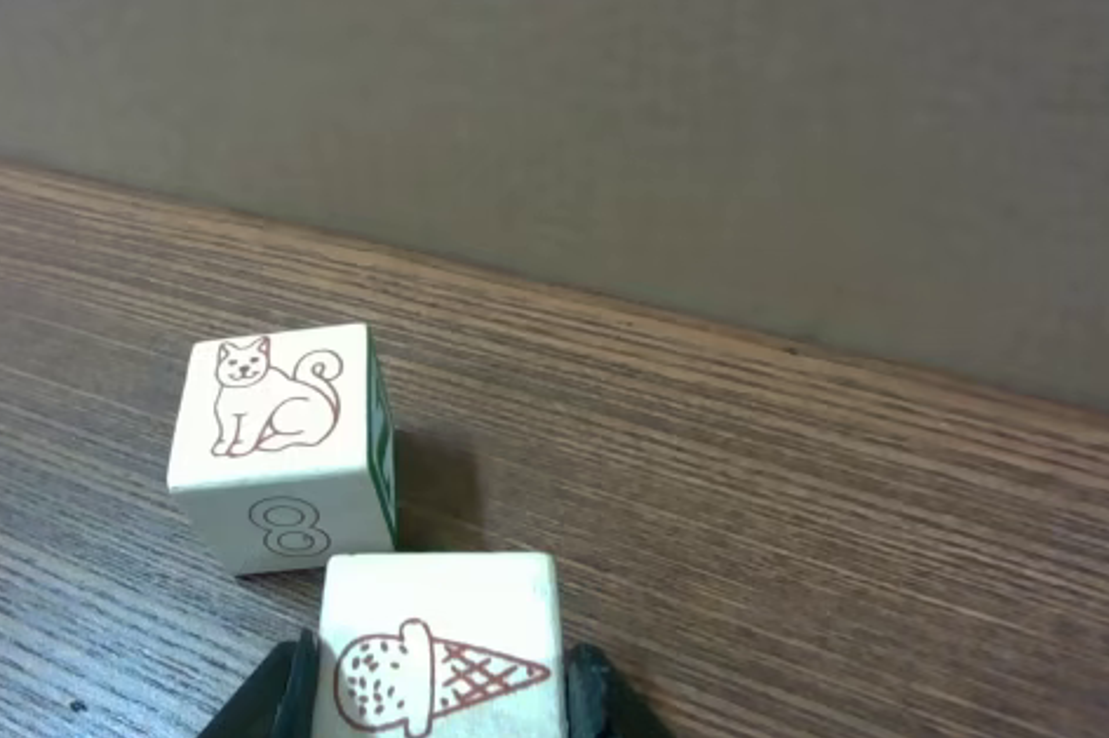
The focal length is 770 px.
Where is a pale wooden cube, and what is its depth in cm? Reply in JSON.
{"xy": [280, 454], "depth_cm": 10.9}
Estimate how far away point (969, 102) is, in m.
0.108
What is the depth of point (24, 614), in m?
0.132
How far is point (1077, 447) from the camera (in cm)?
13.3
